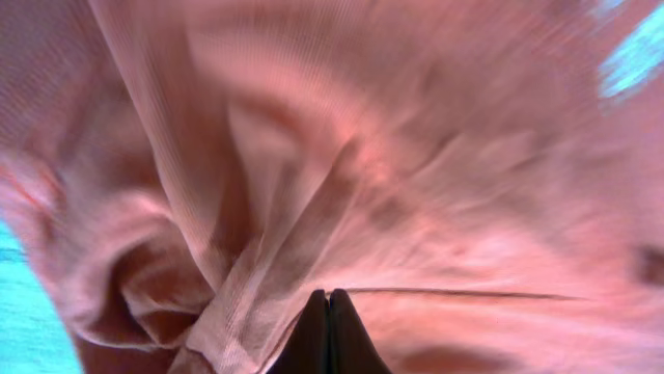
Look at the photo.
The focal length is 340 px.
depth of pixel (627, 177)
About 132 mm.
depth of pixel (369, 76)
About 105 mm.
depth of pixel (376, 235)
About 130 mm.
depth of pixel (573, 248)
About 145 mm.
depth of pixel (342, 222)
About 126 mm.
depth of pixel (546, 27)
About 102 mm.
